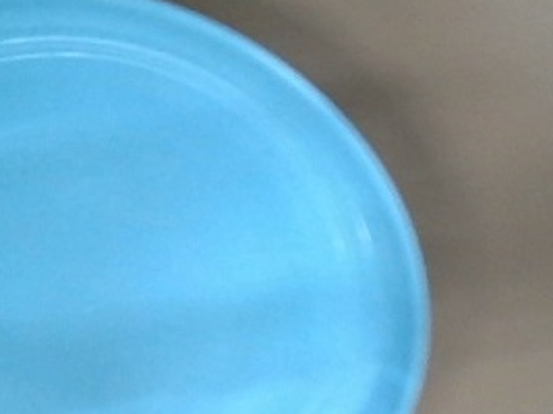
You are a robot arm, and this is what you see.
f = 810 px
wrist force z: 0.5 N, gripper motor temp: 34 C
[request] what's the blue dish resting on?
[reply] a plain brownish surface
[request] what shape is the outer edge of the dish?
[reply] curved, rounded
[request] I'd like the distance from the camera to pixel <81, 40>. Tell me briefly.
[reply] Approximately 20.8 centimeters.
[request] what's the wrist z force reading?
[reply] 0.5 N
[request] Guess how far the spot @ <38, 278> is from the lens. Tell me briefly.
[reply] It's 23.8 centimeters away.
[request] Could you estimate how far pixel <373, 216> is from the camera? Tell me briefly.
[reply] Roughly 22.1 centimeters from the viewpoint.
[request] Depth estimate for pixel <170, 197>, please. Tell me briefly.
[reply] Estimated at 23.0 centimeters.
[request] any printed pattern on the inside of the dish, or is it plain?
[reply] plain, no printed pattern
